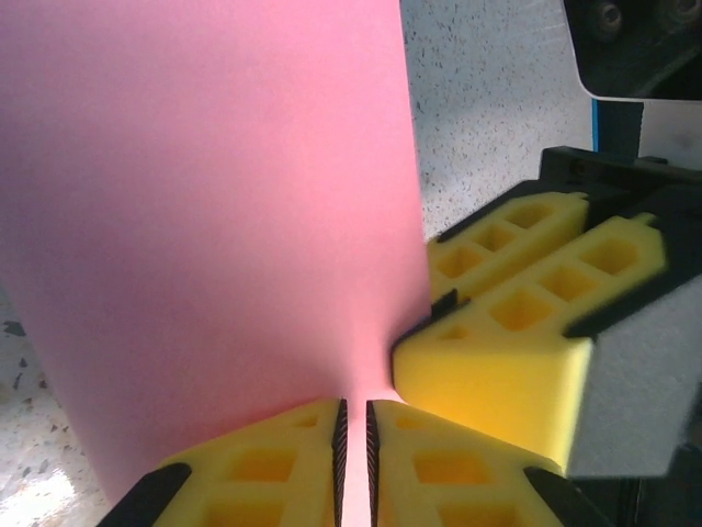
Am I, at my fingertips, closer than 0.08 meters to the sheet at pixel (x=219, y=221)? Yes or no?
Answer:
Yes.
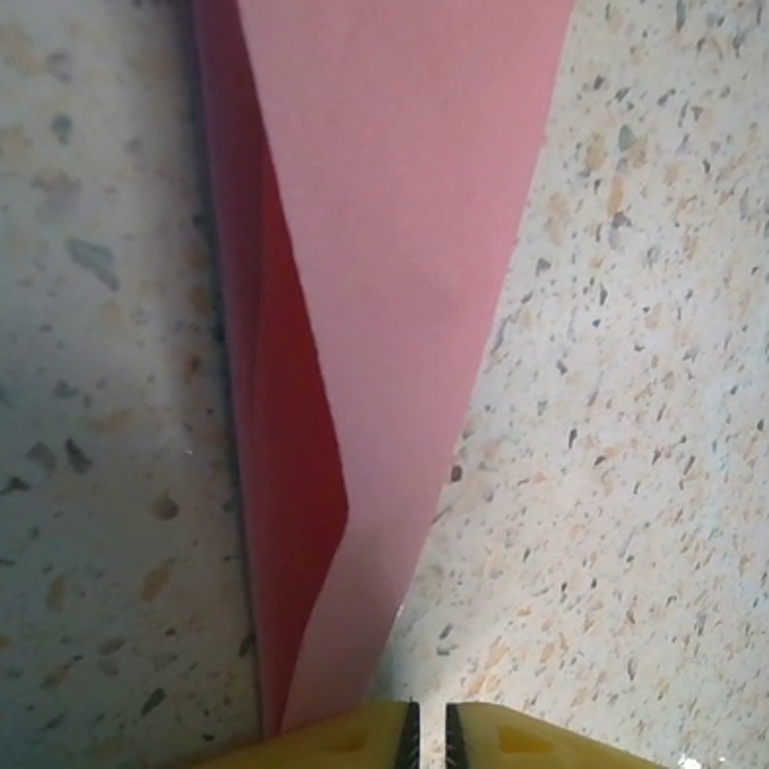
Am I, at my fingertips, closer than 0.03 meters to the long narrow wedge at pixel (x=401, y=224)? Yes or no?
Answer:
No.
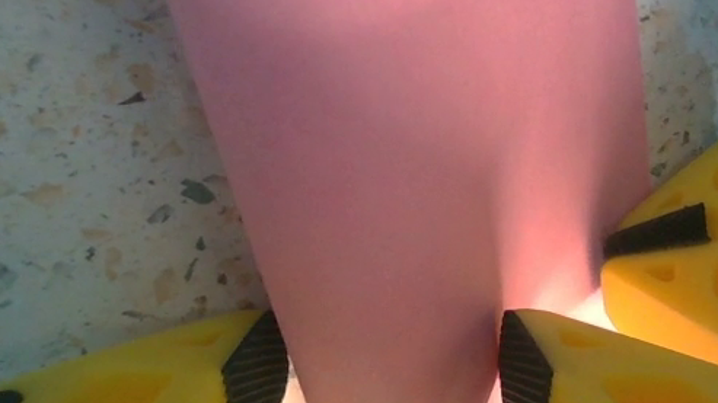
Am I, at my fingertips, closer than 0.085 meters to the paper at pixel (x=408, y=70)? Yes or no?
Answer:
Yes.
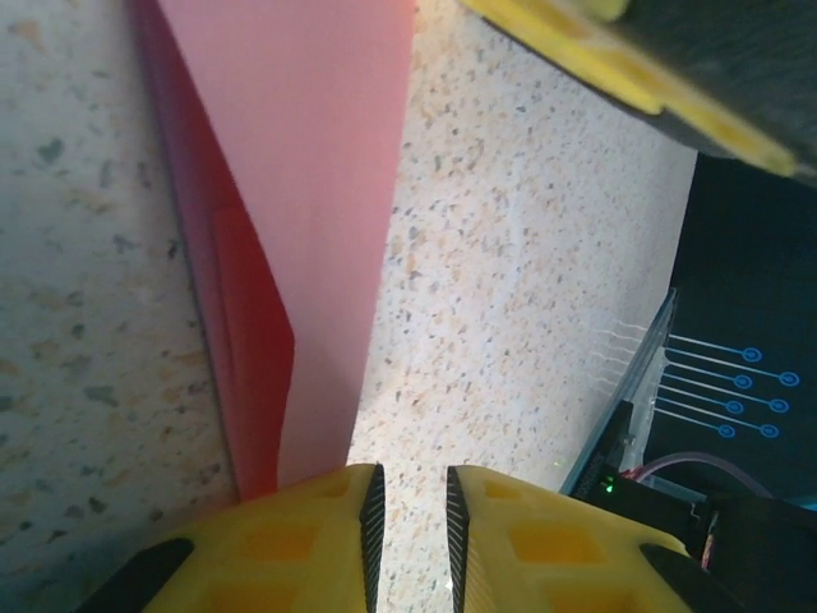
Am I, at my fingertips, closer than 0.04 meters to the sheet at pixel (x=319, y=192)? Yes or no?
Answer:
No.
